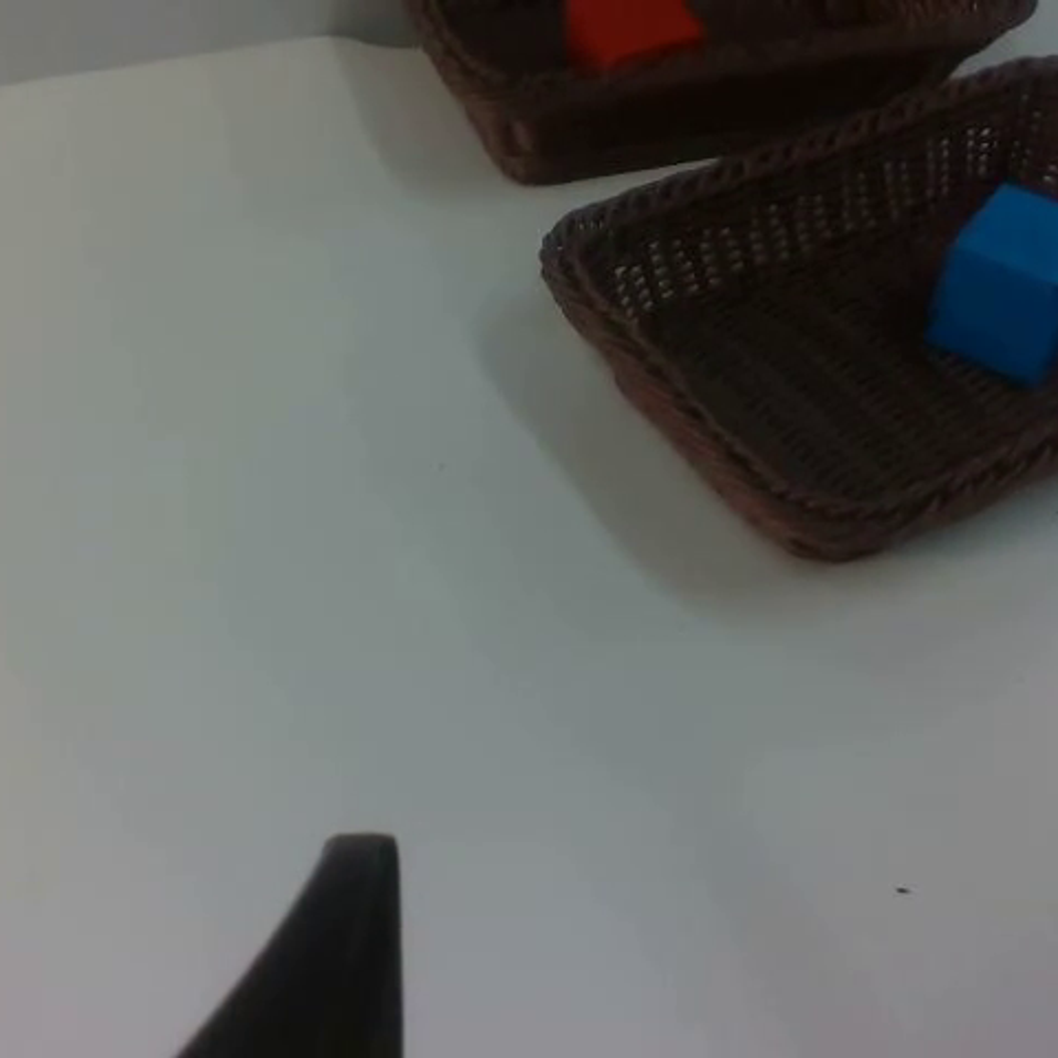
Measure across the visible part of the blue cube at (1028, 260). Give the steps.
Actual size ≈ 6.9 cm
Edge pixels: (986, 366), (1052, 201)
Size in pixels = √((1052 − 986)² + (366 − 201)²) = 178 px
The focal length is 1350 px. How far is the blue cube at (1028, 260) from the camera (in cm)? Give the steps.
Depth = focal length × actual size ÷ size in pixels = 1350 × 6.9 ÷ 178 = 52.3 cm
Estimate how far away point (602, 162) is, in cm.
64.8
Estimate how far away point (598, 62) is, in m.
0.624
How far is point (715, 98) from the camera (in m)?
0.622
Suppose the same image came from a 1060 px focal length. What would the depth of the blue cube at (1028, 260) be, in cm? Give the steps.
Depth = focal length × actual size ÷ size in pixels = 1060 × 6.9 ÷ 178 = 41.1 cm
